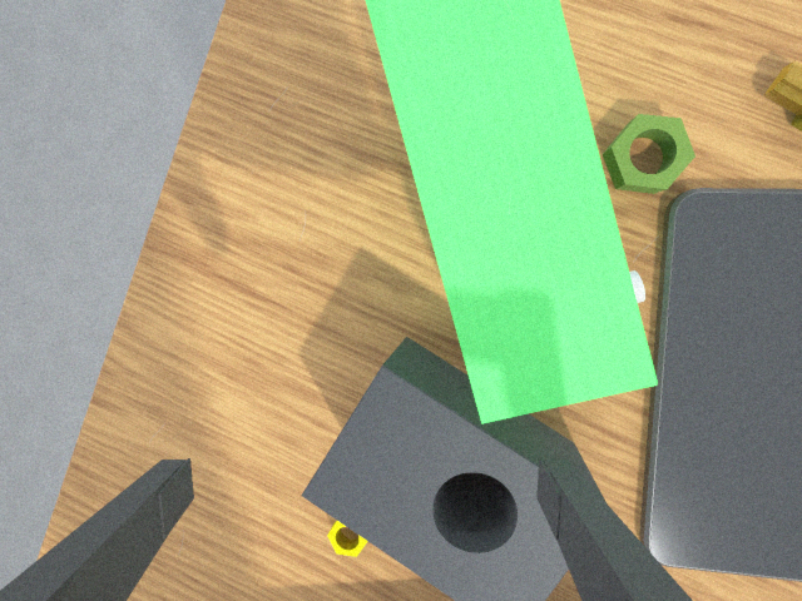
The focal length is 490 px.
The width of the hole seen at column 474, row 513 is 3 cm.
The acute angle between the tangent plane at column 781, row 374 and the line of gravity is 90 deg.
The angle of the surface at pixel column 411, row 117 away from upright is 90 deg.
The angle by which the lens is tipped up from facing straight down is 10 deg.
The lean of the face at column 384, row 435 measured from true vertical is 90 deg.
